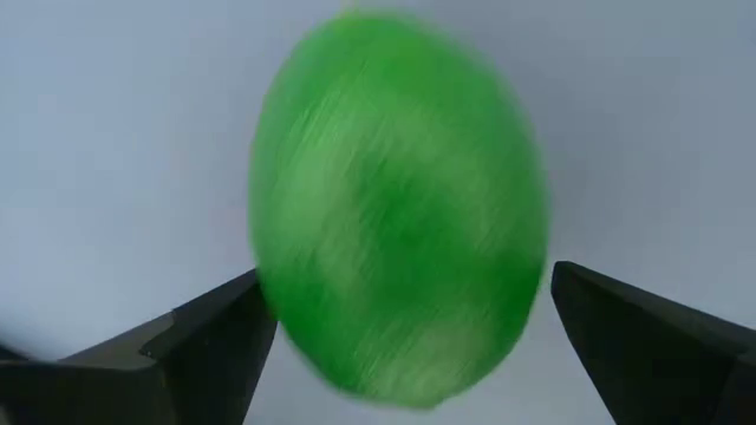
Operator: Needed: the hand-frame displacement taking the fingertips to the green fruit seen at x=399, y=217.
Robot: Move the gripper 0.006 metres to the left, 0.029 metres up and 0.025 metres back.
